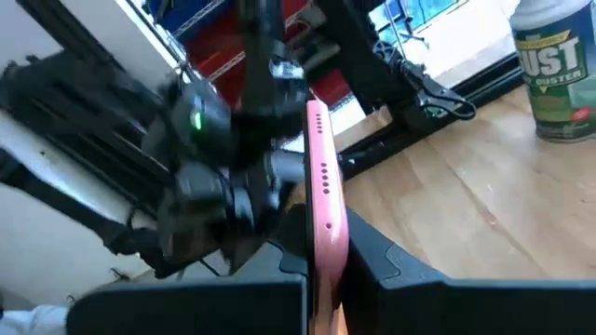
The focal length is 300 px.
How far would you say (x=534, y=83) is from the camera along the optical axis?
13.17 inches

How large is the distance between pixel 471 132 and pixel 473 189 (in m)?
0.12

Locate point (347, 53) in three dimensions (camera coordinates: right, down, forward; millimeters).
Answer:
(78, -178, 470)

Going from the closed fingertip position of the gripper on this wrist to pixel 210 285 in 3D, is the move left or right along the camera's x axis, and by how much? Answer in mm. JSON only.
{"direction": "left", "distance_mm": 20}

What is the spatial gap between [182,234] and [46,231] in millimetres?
2816

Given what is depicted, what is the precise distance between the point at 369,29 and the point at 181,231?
390mm

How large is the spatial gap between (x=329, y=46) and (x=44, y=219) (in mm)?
2574

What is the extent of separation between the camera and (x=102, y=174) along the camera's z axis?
7.272ft

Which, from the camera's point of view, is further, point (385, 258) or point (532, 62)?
point (532, 62)

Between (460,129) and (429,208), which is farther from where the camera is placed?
(460,129)

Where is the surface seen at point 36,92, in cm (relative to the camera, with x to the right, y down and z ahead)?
(-173.2, -49.3, 196.6)

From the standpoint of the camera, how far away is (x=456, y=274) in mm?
317

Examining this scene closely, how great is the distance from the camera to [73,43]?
16.19 inches

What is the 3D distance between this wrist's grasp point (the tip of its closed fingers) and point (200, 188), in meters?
0.14

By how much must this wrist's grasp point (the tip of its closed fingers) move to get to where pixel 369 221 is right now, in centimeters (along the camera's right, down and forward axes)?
(9.5, 6.2, 34.0)

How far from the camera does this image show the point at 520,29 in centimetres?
30.9

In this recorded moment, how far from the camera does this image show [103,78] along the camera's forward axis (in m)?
0.44

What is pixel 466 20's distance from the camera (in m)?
2.62

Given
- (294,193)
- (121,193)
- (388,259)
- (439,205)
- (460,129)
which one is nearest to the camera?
(388,259)

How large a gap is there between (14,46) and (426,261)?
2.56 meters

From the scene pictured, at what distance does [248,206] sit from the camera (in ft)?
0.77

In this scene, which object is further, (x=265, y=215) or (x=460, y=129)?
(x=460, y=129)

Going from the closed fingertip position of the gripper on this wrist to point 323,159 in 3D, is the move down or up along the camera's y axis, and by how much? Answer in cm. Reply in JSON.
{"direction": "up", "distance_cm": 2.1}

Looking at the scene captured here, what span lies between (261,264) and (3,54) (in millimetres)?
2627

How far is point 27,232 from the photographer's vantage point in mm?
2238

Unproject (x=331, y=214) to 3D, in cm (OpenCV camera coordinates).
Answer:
(0.8, 1.2, 7.7)

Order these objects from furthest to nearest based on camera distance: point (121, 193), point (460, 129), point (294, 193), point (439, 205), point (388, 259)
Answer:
point (121, 193) → point (460, 129) → point (439, 205) → point (294, 193) → point (388, 259)
